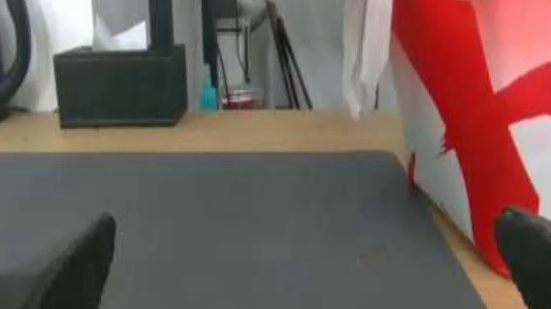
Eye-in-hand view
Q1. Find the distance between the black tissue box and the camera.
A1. ~31.1 in

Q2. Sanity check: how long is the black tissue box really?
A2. ~8.5 in

